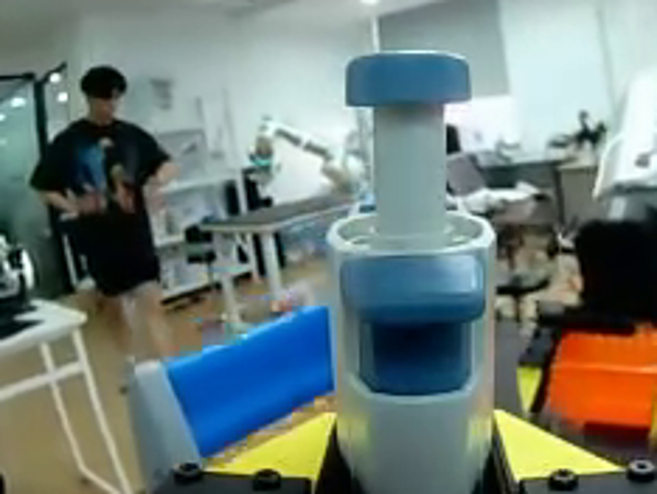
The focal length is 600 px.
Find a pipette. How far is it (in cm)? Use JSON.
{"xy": [414, 422], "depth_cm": 8.8}
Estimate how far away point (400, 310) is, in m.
0.09
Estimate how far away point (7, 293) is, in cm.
164.2
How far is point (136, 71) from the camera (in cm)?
458.3
